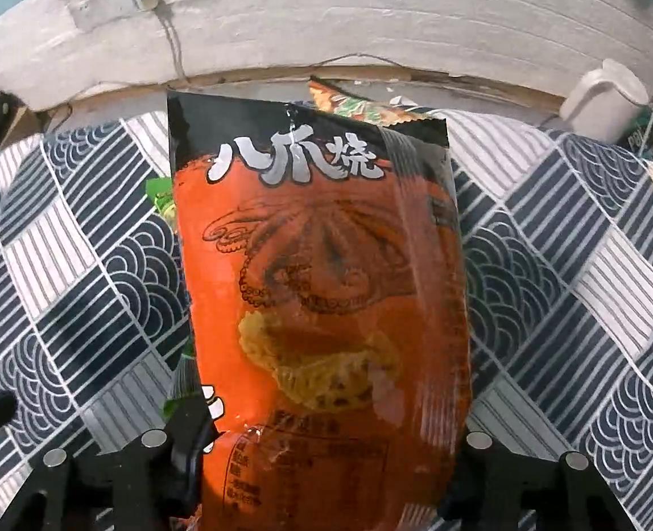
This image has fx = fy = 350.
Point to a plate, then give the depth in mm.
Not found
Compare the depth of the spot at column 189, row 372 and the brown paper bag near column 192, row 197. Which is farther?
No brown paper bag visible
